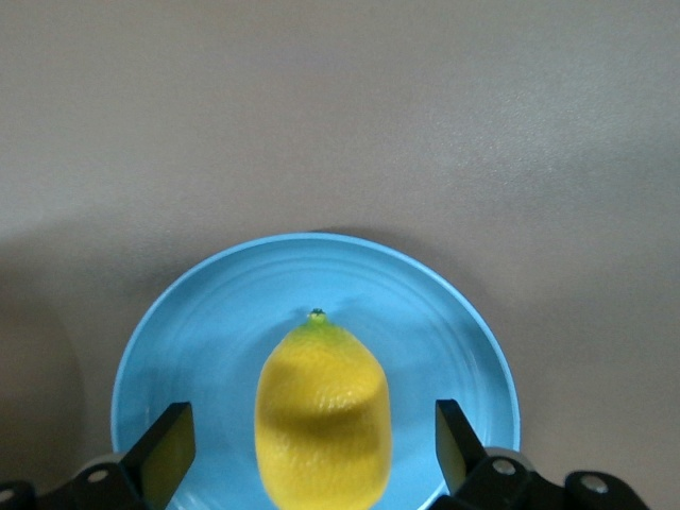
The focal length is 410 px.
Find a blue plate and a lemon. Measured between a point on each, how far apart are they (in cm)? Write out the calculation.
Blue plate: pixel (192, 330), depth ≈ 20.6 cm
Lemon: pixel (321, 418), depth ≈ 15.6 cm
Offset across the image ≈ 7.1 cm
Depth offset = 20.6 - 15.6 = 5.0 cm
Total distance = √(offset across the image² + depth offset²) = √(7.1² + 5.0²) = 8.7 cm
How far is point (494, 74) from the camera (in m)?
0.20
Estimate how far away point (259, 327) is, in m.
0.21
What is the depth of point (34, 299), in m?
0.22
